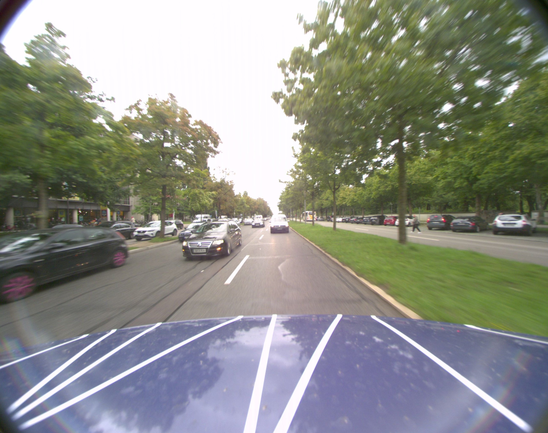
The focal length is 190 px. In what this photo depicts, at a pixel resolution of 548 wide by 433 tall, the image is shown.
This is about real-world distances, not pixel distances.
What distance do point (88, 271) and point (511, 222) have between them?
24361 millimetres

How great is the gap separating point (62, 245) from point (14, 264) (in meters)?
2.61

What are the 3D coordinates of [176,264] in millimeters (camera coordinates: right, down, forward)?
(-3748, 1749, 7293)

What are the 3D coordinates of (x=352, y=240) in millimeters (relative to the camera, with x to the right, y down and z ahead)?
(4224, 1179, 10450)

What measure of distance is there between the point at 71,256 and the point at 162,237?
29.6 ft

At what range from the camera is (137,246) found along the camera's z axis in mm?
11758

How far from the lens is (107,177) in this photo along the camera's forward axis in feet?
41.1

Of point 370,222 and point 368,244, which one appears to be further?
point 370,222

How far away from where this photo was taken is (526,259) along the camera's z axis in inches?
270

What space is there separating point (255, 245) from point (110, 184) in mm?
19193

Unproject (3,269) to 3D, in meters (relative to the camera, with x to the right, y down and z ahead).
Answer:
(-5.47, 1.03, 3.87)

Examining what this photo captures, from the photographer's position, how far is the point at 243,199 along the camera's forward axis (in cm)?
4100

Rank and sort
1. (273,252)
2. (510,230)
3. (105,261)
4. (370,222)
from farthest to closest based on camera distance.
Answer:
(370,222), (510,230), (273,252), (105,261)

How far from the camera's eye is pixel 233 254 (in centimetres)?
877

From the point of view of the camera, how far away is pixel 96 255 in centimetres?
583

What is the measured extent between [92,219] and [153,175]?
3482 centimetres

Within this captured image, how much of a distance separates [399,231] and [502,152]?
1705 cm

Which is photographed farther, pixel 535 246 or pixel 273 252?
pixel 535 246

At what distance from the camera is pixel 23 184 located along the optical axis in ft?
43.9

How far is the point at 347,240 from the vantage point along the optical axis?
10690 millimetres

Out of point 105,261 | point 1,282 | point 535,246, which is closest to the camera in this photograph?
point 1,282

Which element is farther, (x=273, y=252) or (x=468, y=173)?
(x=468, y=173)

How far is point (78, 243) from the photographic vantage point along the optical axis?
219 inches
